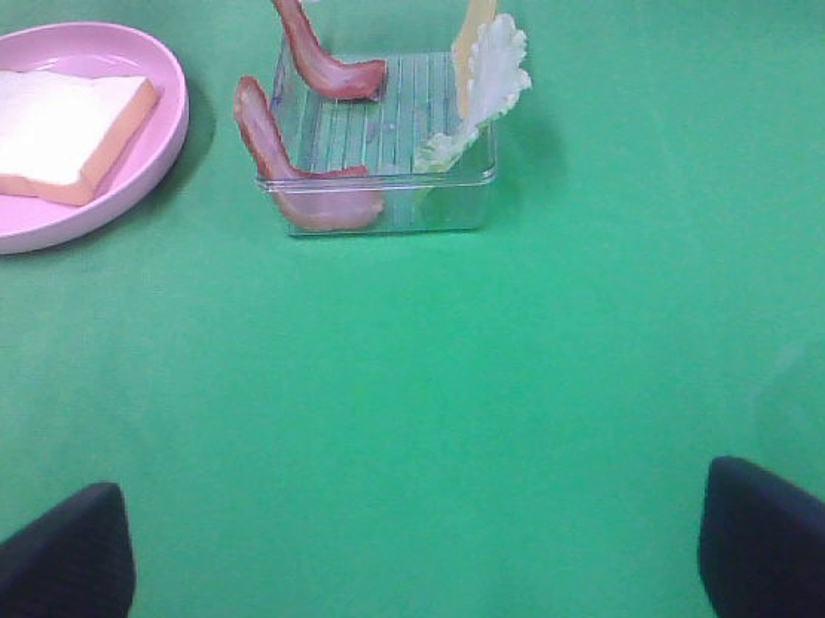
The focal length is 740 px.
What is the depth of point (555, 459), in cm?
35.0
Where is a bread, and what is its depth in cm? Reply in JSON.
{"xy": [40, 132], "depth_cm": 47.3}
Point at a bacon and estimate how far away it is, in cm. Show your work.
Location: (338, 80)
Endpoints: (285, 29), (377, 96)
Span in the image = sqrt((377 - 285)^2 + (96 - 29)^2) = 114 px
Real span ≈ 7.2 cm
Depth = focal length * real span / span in the image = 740 * 7.2 / 114 = 46.7 cm
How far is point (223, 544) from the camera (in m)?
0.341
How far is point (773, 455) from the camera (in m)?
0.342
